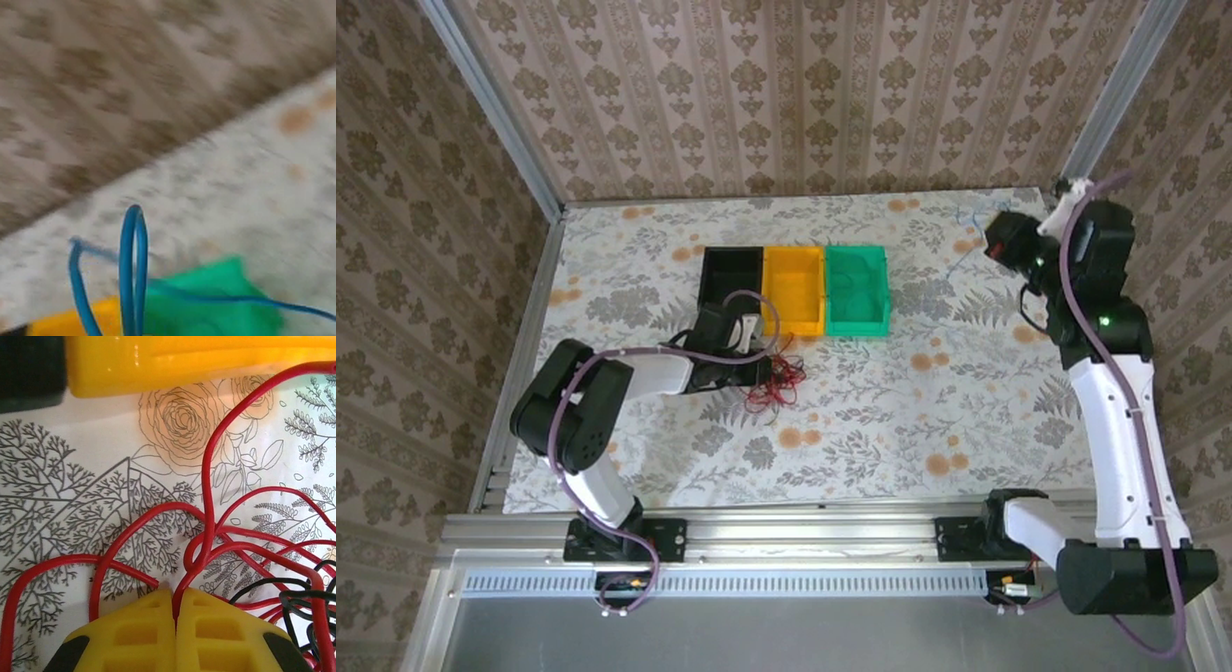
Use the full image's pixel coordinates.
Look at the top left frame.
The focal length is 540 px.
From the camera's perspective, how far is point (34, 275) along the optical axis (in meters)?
0.71

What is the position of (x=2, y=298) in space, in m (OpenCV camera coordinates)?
(-0.230, 0.180, 0.722)

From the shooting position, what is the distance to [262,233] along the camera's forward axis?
538 mm

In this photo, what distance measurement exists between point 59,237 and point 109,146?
0.14 m

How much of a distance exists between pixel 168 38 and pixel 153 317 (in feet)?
0.94

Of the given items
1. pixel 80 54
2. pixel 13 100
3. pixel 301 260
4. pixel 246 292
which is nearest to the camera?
pixel 246 292

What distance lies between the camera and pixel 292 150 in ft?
1.86

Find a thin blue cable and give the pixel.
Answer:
(133, 260)

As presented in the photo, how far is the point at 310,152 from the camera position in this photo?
556 millimetres

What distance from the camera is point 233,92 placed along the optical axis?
631mm

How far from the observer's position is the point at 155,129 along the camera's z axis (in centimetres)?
67.2

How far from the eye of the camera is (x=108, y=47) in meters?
0.57

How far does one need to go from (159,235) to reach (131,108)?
15.5cm

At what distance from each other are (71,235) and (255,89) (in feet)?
0.99

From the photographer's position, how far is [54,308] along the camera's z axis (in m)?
0.65

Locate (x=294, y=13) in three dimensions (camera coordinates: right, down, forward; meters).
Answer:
(0.128, -0.158, 0.553)

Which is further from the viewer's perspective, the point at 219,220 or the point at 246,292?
the point at 219,220

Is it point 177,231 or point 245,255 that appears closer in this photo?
point 245,255
